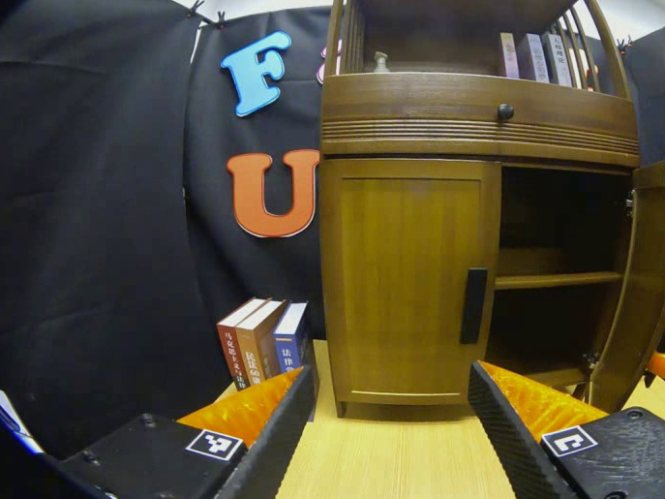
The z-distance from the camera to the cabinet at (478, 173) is 39.4 cm.
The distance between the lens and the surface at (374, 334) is 49.8 cm.
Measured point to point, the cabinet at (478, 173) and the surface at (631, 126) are 30.5 cm apart.
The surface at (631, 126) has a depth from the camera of 28.3 cm.
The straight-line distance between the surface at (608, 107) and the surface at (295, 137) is 80.0 cm.
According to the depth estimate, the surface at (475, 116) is 37.0 cm from the camera.
